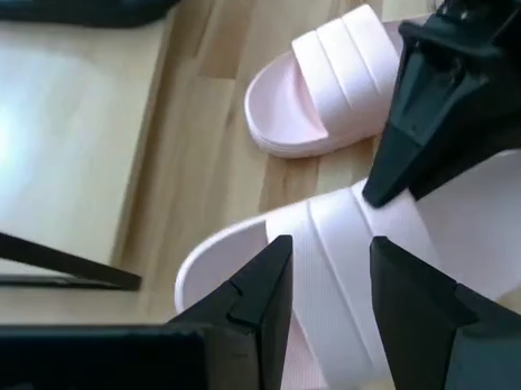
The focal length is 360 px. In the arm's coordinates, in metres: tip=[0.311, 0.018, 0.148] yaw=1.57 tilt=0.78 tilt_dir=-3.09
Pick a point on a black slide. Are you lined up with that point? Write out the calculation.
Black slide: at (93, 7)
Where the gripper would land if it went straight down: (336, 268)
Gap right in the picture ≈ -0.189 m
Gap up in the picture ≈ 0.236 m
Picture right, in the arm's axes = (cos(yaw), sin(yaw)) = (cos(1.57), sin(1.57)) = (0.001, 1.000)
Picture up, in the arm's axes = (-sin(yaw), cos(yaw)) = (-1.000, 0.001)
Move = gap right × picture right + gap up × picture up = -0.189 × (0.001, 1.000) + 0.236 × (-1.000, 0.001) = (-0.236, -0.189) m
New position = tip + move = (0.311, 0.018) + (-0.236, -0.189) = (0.075, -0.171) m
Distance to move = √((-0.236)² + (-0.189)²) = 0.302 m
Lined up (within 0.02 m)? 0.302 ≥ 0.02, so no
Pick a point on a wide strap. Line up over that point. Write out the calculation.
Wide strap: at (344, 53)
Where the gripper would land if it went straight down: (336, 268)
Gap right in the picture ≈ 0.015 m
Gap up in the picture ≈ 0.188 m
Picture right, in the arm's axes = (cos(yaw), sin(yaw)) = (cos(1.57), sin(1.57)) = (0.001, 1.000)
Picture up, in the arm's axes = (-sin(yaw), cos(yaw)) = (-1.000, 0.001)
Move = gap right × picture right + gap up × picture up = 0.015 × (0.001, 1.000) + 0.188 × (-1.000, 0.001) = (-0.188, 0.015) m
New position = tip + move = (0.311, 0.018) + (-0.188, 0.015) = (0.123, 0.033) m
Distance to move = √((-0.188)² + 0.015²) = 0.189 m
Lined up before the move (within 0.02 m)? 0.189 ≥ 0.02, so no
